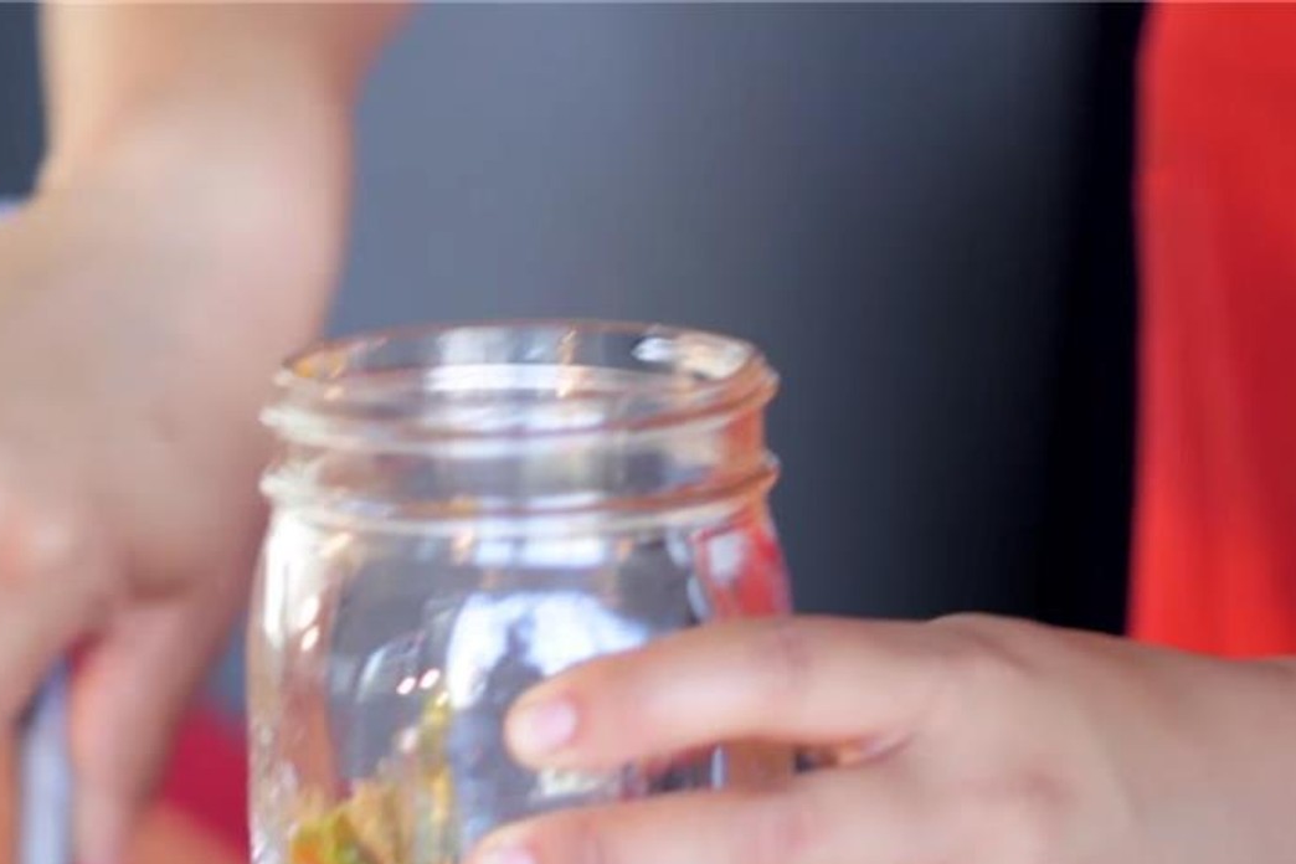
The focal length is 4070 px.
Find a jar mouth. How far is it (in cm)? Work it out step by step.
Location: (520, 418)
Edge pixels: (265, 422), (772, 397)
Size in the image = √((772 - 265)² + (422 - 397)²) = 508 px
True size ≈ 8.3 cm
Depth = focal length · true size / size in the image = 4070 · 8.3 / 508 = 66.5 cm
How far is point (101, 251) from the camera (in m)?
0.897
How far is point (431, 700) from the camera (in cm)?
67.0
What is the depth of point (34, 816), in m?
0.866
